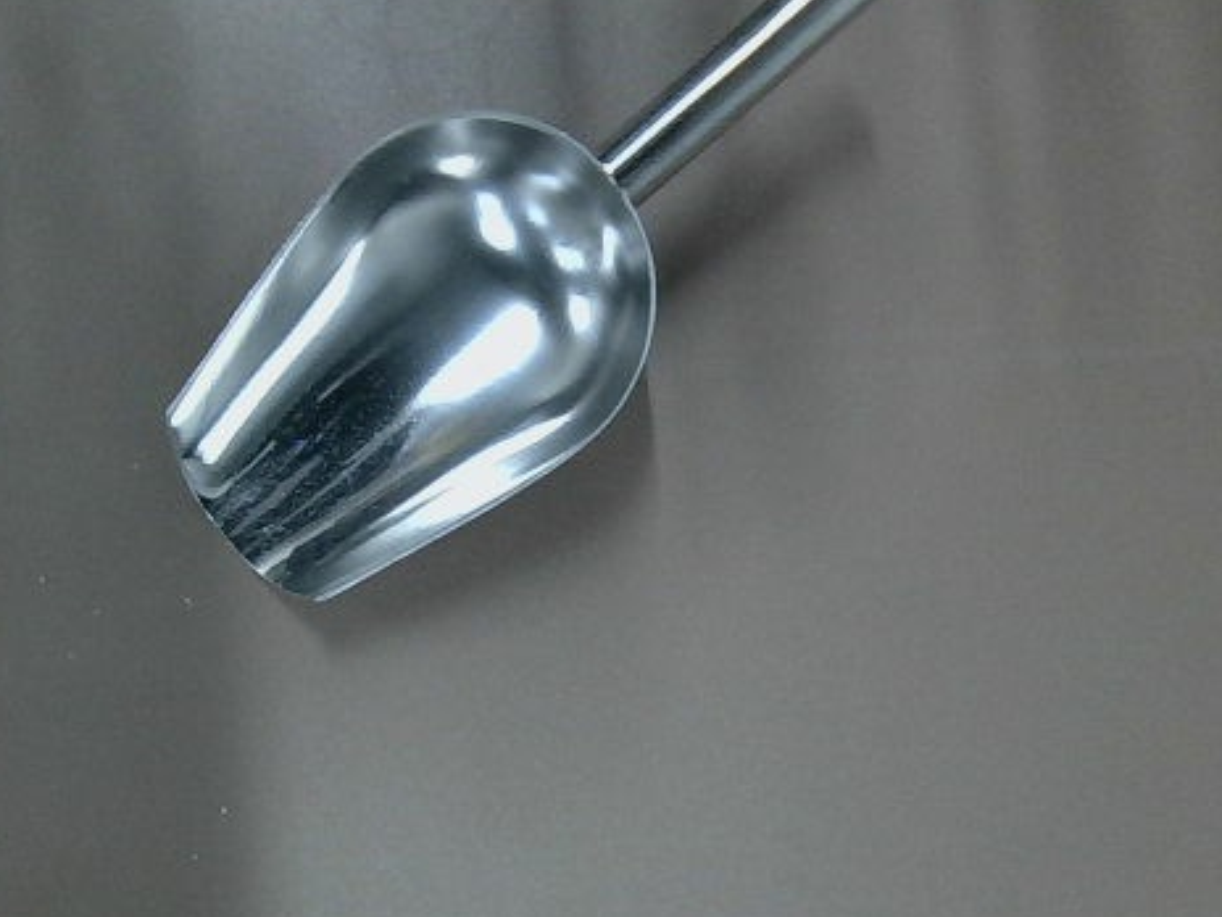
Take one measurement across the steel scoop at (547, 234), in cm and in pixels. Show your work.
Physical span ≈ 8.1 cm
Edges: (434, 121), (652, 339)
Apparent span = √((652 - 434)² + (339 - 121)²) = 308 px
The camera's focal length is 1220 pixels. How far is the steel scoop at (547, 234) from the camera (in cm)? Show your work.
Depth = focal length × physical span / apparent span = 1220 × 8.1 / 308 = 32.1 cm
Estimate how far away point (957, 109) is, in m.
0.359
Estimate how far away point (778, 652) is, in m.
0.358
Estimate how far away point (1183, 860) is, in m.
0.358
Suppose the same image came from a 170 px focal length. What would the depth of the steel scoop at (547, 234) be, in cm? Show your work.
Depth = focal length × physical span / apparent span = 170 × 8.1 / 308 = 4.5 cm
